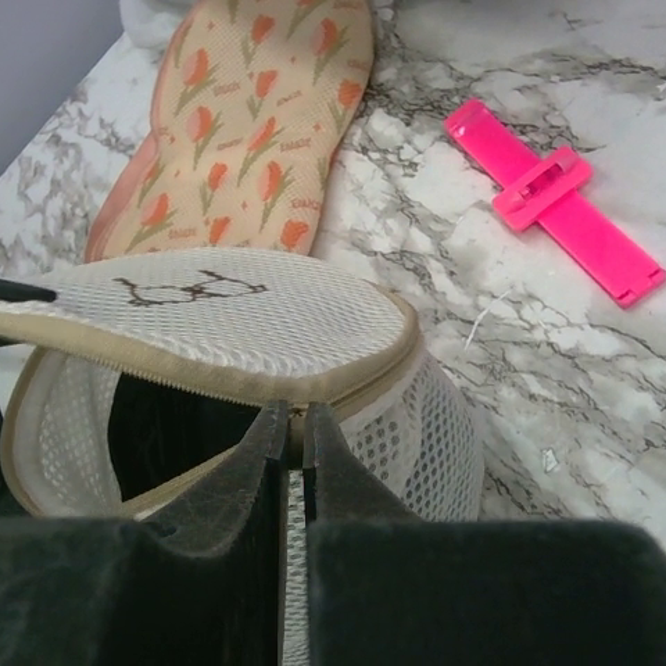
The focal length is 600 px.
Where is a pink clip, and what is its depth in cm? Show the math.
Position in the image: (540, 200)
Opposite edges: (514, 231), (590, 172)
Size in pixels = sqrt((590 - 514)**2 + (231 - 172)**2) = 96 px
Actual size ~ 4.8 cm
Distance = focal length * actual size / size in pixels = 600 * 4.8 / 96 = 30.0 cm
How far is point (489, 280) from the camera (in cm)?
32.8
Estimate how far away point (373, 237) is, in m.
0.376
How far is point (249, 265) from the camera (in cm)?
23.0
